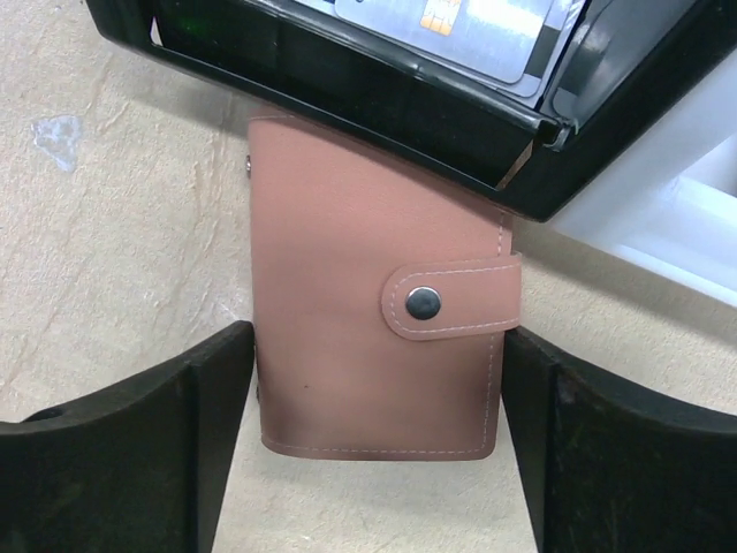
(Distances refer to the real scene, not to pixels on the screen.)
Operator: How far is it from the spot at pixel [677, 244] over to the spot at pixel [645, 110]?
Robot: 4.1 centimeters or so.
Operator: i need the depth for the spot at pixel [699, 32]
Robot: Its depth is about 6.9 centimeters.
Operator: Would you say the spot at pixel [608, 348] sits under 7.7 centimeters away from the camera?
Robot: no
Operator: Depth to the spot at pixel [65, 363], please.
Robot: Approximately 16.3 centimeters.
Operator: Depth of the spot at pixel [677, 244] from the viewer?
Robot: The spot at pixel [677, 244] sits about 10.7 centimeters away.
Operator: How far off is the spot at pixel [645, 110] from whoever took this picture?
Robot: The camera is 8.1 centimeters from the spot at pixel [645, 110].
